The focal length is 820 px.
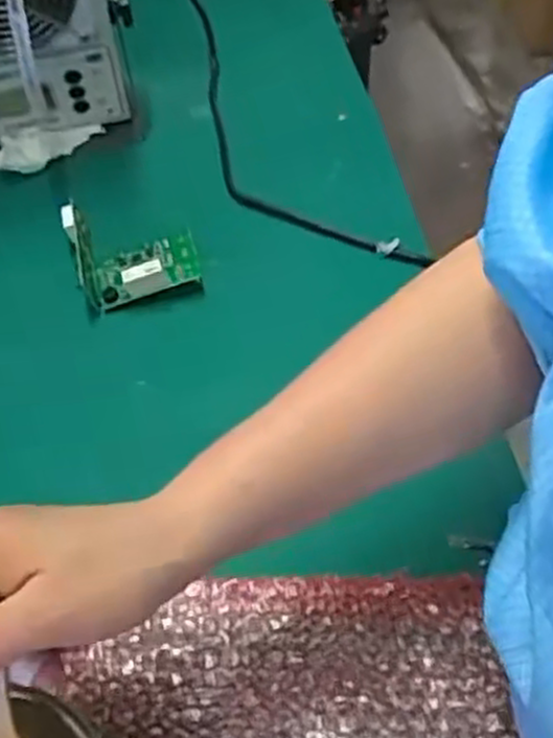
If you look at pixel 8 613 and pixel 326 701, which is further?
pixel 326 701

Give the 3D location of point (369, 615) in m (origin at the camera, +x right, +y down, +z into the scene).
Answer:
(0.050, 0.132, 0.437)

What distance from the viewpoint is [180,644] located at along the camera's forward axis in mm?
432

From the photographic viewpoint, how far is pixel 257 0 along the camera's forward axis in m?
1.237

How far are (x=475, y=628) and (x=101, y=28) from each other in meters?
0.531

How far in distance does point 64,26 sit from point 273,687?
20.17 inches

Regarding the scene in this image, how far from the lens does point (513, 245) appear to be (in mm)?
308

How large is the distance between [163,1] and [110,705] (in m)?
0.592

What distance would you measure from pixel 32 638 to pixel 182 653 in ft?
0.476

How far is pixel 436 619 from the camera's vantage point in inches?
17.06

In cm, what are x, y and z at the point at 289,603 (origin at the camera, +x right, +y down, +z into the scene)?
(0.7, 12.8, 44.4)

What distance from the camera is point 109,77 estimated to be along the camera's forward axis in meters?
0.700

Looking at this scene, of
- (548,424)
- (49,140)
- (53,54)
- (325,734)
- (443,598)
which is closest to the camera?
(548,424)

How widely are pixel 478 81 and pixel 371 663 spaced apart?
1.906m

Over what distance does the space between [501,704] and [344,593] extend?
0.096m

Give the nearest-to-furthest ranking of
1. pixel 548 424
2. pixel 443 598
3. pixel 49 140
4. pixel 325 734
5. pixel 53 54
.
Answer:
pixel 548 424 < pixel 325 734 < pixel 443 598 < pixel 53 54 < pixel 49 140

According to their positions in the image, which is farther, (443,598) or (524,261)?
(443,598)

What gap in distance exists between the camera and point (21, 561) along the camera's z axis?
30.7cm

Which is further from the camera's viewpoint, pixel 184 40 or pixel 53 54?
pixel 184 40

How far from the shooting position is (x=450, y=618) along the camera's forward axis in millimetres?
433

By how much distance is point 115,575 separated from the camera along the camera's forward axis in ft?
1.000

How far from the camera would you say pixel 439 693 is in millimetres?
410

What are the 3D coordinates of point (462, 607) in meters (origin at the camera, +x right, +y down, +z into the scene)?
(0.100, 0.128, 0.436)
